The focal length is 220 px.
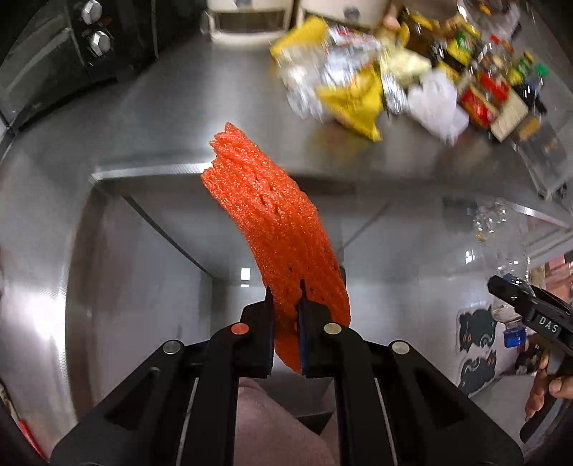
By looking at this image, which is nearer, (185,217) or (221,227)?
(185,217)

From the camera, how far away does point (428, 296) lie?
94.0 cm

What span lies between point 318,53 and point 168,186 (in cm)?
22.3

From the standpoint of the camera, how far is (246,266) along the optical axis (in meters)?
0.633

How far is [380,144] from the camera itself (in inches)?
8.14

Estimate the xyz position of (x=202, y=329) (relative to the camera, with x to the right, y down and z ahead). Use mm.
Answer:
(-290, 338, 663)

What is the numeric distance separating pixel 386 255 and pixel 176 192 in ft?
1.685

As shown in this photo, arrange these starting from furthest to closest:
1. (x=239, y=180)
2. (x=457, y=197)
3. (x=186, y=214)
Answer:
1. (x=186, y=214)
2. (x=457, y=197)
3. (x=239, y=180)

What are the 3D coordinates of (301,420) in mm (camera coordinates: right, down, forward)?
(39, 505, 427)

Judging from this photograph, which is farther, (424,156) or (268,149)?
(424,156)

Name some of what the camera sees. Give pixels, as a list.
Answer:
- orange foam fruit net (272, 229)

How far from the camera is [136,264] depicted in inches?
11.12

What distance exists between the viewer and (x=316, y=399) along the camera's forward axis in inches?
29.78

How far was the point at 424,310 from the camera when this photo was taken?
91.0 centimetres

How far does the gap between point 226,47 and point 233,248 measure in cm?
40.9

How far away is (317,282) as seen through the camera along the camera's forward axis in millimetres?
103

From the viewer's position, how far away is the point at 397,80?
235 mm

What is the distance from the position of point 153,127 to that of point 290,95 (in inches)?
6.20
